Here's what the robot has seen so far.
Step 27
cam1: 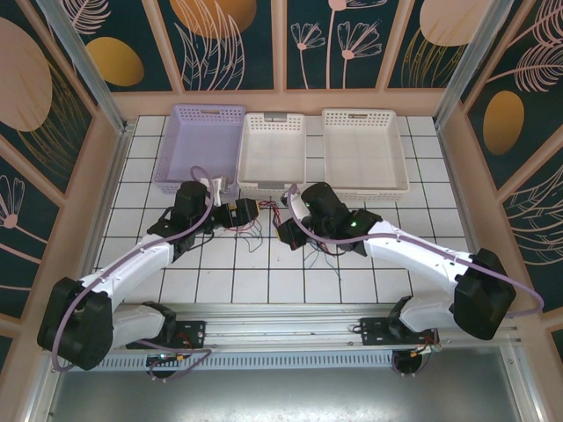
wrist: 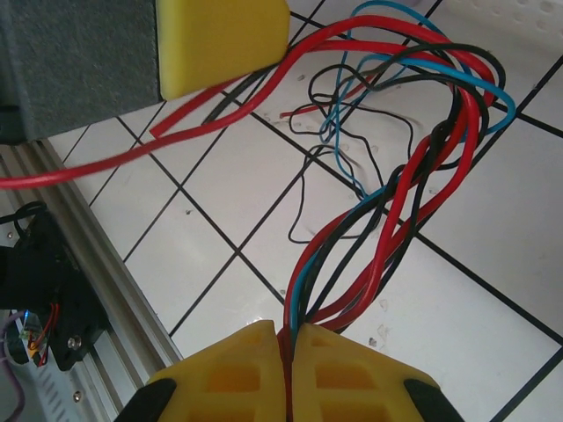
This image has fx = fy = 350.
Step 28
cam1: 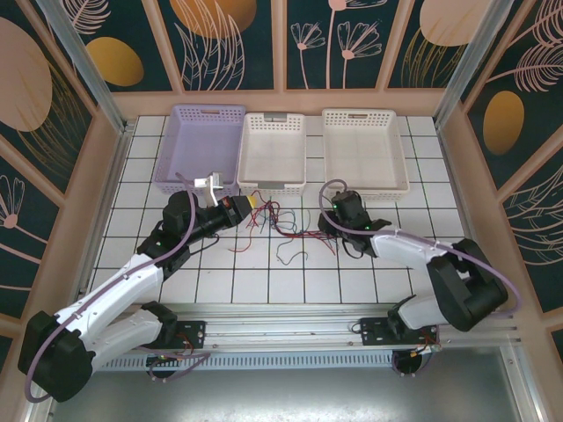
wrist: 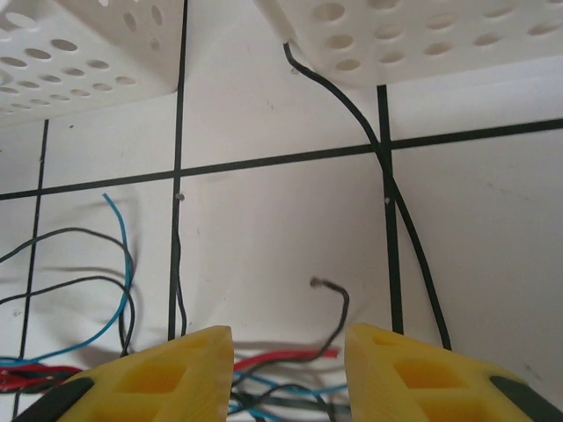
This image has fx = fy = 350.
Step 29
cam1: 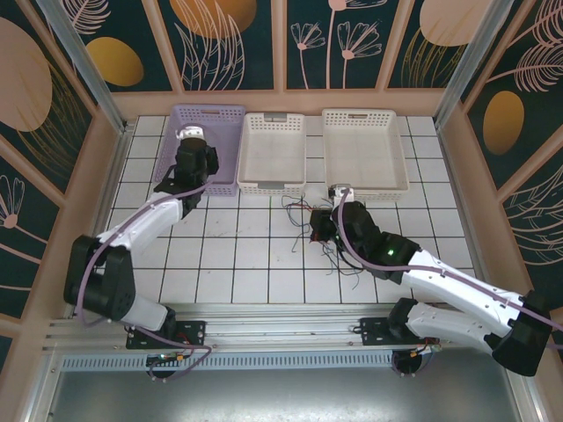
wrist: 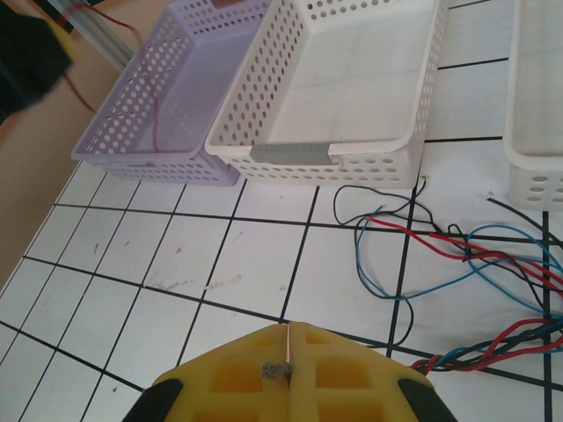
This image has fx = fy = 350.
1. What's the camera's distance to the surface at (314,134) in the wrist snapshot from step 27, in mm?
289 mm
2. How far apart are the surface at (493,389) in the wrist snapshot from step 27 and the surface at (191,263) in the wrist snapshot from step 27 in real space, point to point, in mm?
239 mm
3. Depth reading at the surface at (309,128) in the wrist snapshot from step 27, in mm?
292 mm
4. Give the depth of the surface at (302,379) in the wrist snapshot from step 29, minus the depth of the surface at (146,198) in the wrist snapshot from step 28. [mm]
-113 mm
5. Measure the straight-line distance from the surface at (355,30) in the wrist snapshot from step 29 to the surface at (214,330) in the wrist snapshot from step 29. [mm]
421 mm
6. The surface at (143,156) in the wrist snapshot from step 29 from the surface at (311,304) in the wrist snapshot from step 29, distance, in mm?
259 mm
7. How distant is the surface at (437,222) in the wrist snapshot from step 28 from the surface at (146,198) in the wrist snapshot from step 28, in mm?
135 mm
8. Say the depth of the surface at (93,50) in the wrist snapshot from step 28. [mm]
136 mm
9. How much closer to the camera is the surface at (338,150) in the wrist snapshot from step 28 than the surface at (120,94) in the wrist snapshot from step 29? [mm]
400 mm
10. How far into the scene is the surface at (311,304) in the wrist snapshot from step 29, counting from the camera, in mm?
317 mm
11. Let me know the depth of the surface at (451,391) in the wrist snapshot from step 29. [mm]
241 mm
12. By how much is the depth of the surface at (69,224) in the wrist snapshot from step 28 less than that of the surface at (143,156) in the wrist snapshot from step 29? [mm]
216 mm
